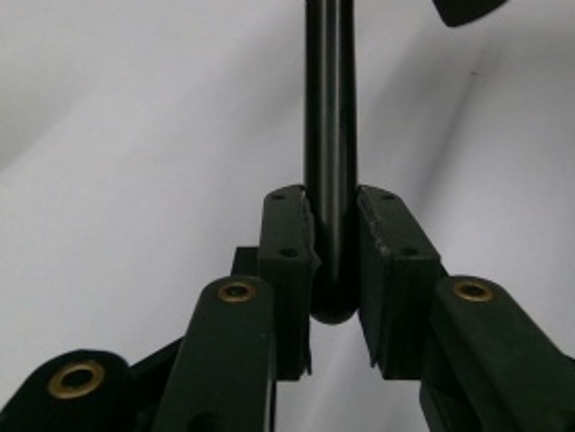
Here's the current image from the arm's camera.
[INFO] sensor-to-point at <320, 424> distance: 12.2 cm
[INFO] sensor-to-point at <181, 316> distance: 14.3 cm
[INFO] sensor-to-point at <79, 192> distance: 17.6 cm
